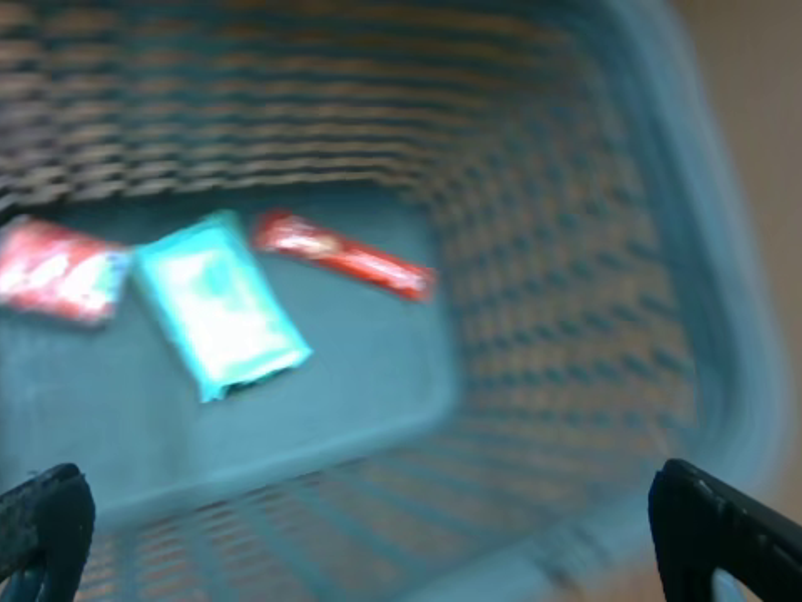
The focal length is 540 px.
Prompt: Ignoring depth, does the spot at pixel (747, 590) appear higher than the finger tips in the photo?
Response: No.

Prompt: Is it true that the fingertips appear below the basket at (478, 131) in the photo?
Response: Yes.

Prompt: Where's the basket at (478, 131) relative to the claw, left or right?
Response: Right.

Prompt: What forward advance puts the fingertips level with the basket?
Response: 35.0 cm.

